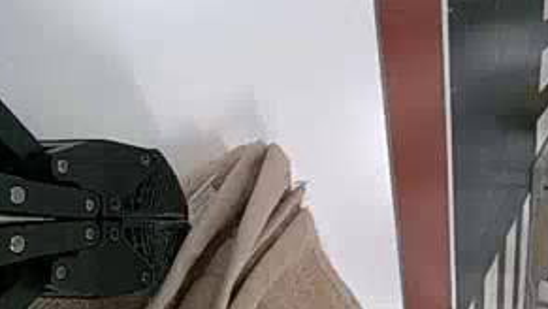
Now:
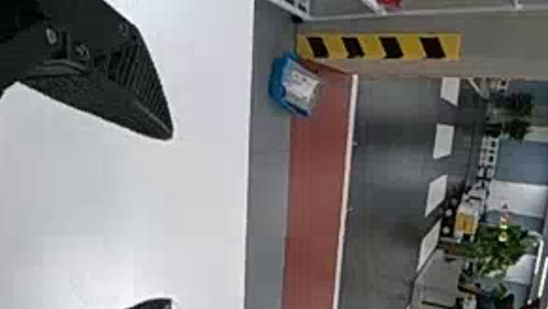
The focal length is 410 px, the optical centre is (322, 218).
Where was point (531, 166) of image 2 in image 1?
out of view
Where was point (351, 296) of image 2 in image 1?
[466, 186]
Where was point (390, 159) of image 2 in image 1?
[493, 25]
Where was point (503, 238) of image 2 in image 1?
out of view
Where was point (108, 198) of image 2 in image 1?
out of view
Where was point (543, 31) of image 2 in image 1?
out of view
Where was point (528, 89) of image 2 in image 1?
out of view
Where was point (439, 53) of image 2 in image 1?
out of view
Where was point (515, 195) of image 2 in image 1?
out of view
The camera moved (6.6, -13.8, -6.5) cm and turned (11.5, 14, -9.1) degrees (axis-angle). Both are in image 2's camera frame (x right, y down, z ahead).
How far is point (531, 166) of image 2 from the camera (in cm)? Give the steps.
In image 1: out of view, so can't triangulate
Depth ≈ 1373.1 cm
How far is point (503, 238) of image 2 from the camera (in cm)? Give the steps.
In image 1: out of view, so can't triangulate
Depth ≈ 879.5 cm
